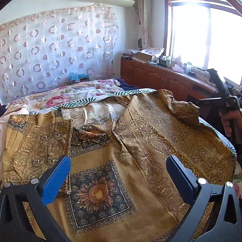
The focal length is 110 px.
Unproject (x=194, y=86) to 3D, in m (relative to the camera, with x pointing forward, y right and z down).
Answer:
(1.115, 0.860, -0.411)

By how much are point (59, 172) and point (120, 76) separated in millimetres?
2348

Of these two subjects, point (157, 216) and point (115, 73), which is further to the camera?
point (115, 73)

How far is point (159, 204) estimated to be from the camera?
0.126 m

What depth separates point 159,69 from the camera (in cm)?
144.8

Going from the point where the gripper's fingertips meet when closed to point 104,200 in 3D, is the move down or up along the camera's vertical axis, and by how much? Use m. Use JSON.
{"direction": "down", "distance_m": 0.068}

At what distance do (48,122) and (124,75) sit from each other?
2.068 m

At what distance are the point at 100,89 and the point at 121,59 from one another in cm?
128.9

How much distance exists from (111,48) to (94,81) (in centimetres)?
101.6

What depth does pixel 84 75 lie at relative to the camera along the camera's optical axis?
5.727 feet

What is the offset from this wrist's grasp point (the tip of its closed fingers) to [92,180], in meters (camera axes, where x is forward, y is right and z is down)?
(0.028, -0.041, 0.052)

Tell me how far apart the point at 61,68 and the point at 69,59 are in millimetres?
192

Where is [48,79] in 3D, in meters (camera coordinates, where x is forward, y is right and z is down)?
(1.506, -1.151, -0.691)

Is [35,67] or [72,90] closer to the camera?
[72,90]

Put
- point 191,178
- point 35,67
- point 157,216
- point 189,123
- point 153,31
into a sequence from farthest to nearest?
point 153,31
point 35,67
point 189,123
point 157,216
point 191,178

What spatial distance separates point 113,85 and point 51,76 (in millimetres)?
1109

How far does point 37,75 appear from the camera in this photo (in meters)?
1.361

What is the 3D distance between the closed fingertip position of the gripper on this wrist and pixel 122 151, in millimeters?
73

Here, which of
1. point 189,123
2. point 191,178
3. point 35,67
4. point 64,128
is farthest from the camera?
point 35,67

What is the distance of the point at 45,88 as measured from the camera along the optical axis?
5.049 ft

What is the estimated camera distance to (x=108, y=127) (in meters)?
0.268

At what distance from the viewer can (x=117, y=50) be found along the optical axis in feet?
6.215

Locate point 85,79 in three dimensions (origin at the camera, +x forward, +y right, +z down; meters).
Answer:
(1.681, -0.553, -0.656)

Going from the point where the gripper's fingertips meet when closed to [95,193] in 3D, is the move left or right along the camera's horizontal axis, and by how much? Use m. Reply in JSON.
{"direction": "left", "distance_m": 0.033}

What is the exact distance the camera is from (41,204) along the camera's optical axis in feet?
0.126

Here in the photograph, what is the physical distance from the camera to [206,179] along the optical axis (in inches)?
5.90

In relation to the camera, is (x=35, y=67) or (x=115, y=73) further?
(x=115, y=73)
